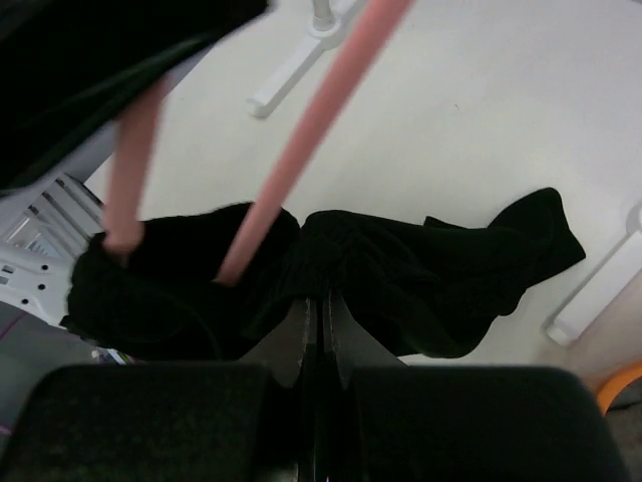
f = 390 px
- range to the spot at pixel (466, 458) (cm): 2.9
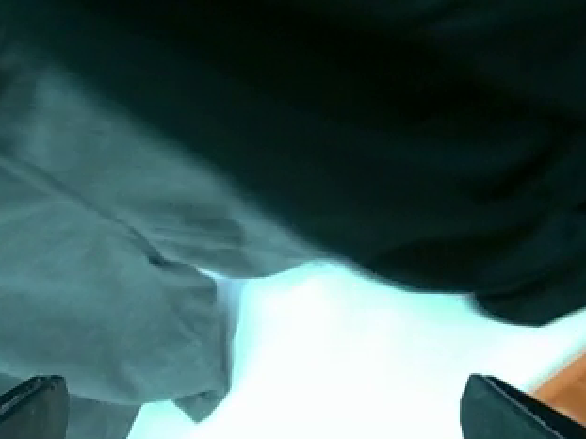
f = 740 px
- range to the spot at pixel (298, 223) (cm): 33.4
